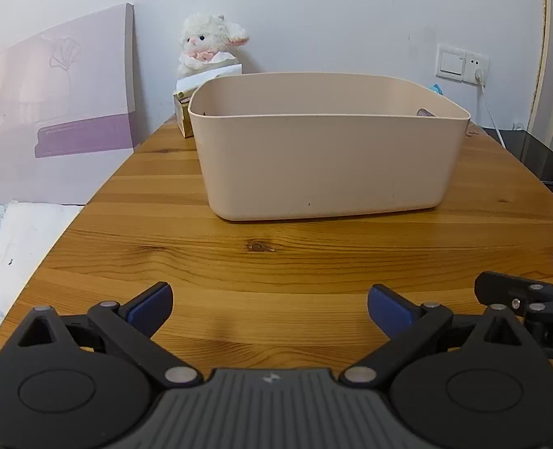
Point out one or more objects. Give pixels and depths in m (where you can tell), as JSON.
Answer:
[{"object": "white plush lamb", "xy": [208, 41], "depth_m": 0.551}, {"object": "beige plastic bin", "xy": [325, 146], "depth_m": 0.248}, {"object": "purple headboard", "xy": [46, 121], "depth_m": 0.652}, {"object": "tissue box", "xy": [183, 115]}, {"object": "round wooden table", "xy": [271, 273], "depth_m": 0.261}]

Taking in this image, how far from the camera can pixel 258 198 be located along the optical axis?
28.6cm

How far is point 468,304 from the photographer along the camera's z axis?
0.221m

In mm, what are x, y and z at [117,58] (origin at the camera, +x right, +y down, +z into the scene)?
(-391, -405, 592)

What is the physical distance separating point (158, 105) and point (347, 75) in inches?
21.73

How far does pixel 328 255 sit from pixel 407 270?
0.076 m

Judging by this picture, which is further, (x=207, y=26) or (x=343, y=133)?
(x=207, y=26)

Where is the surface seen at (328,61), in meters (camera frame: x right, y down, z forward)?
(0.130, -0.399, 0.667)

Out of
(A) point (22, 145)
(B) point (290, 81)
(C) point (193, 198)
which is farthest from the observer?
(A) point (22, 145)

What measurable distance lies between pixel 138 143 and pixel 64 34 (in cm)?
40.6

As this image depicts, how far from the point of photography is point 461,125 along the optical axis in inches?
9.57

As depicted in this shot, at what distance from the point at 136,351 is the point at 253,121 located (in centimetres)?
20.1

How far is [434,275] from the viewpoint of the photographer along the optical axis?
9.88 inches

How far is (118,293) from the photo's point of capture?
0.238 meters

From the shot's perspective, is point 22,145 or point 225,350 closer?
point 225,350

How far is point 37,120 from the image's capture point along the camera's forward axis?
2.133 feet

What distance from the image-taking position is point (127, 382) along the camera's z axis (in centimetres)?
5.4

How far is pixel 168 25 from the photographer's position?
0.606m
